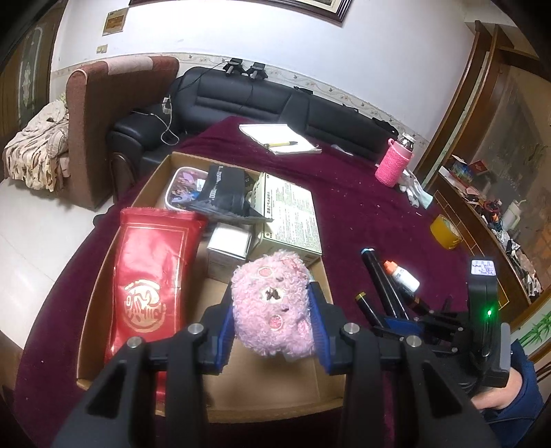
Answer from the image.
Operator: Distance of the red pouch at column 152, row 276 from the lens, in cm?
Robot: 13.7 cm.
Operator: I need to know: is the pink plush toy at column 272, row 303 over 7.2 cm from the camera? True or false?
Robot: True.
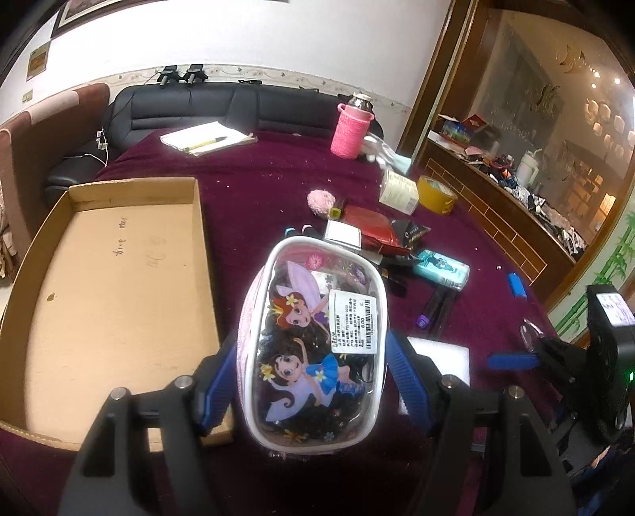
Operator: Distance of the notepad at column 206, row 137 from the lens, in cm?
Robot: 49.1 cm.
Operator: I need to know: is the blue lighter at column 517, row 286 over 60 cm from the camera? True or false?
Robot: False.
